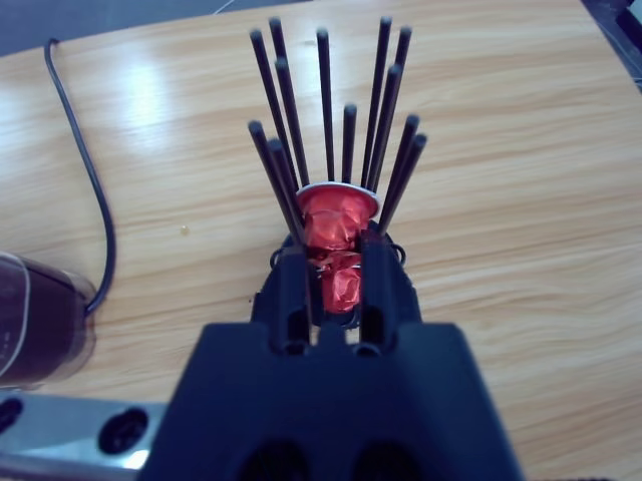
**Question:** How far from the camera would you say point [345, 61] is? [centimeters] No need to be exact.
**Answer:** 35 centimeters

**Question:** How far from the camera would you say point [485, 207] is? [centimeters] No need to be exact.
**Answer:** 30 centimeters

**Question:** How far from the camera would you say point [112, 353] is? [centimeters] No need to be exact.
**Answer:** 25 centimeters

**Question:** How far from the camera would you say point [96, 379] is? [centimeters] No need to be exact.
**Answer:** 25 centimeters

